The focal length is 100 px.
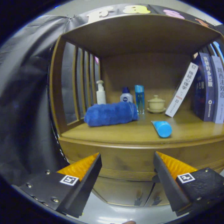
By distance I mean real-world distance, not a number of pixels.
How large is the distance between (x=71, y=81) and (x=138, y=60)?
43.4 centimetres

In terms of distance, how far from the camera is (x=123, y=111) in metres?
0.31

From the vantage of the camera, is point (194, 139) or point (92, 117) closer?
point (194, 139)

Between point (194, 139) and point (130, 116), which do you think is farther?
point (130, 116)

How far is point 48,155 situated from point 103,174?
1.879 ft

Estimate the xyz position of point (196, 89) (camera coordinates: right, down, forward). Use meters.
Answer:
(0.333, -0.114, 0.297)

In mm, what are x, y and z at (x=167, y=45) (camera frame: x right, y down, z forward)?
(235, -362, 316)

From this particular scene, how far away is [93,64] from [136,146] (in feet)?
1.51

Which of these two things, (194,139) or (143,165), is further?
(143,165)

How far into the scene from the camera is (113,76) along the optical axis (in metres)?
0.52

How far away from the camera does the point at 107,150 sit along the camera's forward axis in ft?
0.65

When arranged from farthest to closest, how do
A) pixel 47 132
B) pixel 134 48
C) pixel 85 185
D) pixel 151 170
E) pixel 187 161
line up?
1. pixel 47 132
2. pixel 134 48
3. pixel 151 170
4. pixel 187 161
5. pixel 85 185

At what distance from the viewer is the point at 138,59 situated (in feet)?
1.51

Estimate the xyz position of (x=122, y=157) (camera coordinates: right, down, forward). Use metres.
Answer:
(0.019, 0.106, 0.191)

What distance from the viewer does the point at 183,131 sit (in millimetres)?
194

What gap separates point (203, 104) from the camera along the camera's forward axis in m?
0.23

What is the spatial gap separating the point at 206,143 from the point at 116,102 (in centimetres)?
46.5

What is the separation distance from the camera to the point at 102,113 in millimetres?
302

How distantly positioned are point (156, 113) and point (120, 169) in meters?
0.29

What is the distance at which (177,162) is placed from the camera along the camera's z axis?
90 mm

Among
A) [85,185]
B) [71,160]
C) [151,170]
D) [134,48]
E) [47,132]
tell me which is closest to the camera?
[85,185]

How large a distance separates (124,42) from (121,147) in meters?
0.45

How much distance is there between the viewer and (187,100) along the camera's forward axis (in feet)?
1.34
